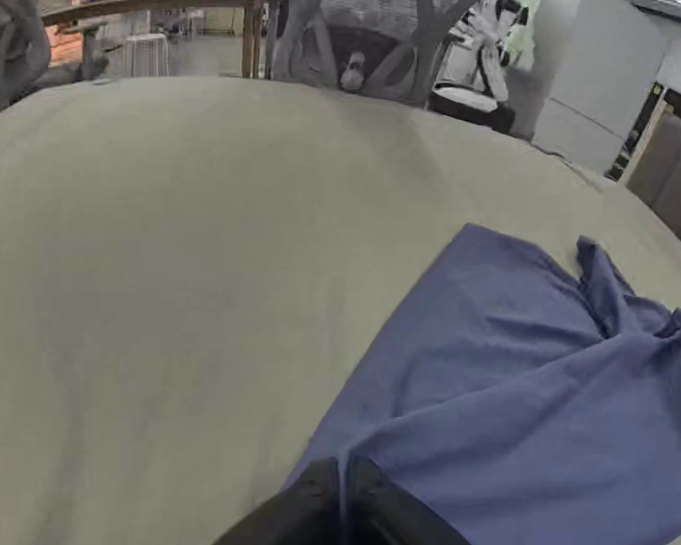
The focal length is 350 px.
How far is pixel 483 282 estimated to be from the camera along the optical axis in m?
0.318

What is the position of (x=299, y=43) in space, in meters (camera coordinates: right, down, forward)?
(-0.112, -0.639, 0.853)

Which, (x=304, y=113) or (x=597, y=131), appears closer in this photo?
(x=304, y=113)

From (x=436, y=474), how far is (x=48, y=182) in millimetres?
502

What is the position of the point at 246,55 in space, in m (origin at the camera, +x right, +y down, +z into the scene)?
(-0.429, -1.023, 1.426)

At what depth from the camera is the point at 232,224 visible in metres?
0.324

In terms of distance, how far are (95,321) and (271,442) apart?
15.3 cm

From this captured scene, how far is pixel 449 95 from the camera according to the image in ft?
8.447

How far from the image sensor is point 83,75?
106.8cm

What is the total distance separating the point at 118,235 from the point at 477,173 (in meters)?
0.557

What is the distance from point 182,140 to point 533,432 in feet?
1.741

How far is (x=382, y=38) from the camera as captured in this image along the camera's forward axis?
2.643 ft

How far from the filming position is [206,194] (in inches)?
14.06

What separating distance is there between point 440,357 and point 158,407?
18.9 cm

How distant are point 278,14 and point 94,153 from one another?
786mm

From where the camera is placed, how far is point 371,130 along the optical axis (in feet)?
2.071

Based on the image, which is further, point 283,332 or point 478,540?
point 283,332

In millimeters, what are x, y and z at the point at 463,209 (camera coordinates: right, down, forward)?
(164, -88, 454)

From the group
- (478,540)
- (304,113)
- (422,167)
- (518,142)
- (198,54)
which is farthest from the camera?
(198,54)

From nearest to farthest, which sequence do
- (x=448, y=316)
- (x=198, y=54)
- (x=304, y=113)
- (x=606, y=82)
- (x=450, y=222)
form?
(x=448, y=316) → (x=450, y=222) → (x=304, y=113) → (x=606, y=82) → (x=198, y=54)

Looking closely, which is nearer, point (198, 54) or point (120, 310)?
point (120, 310)

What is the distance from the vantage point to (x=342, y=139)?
22.01 inches

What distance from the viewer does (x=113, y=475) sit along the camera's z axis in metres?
0.140
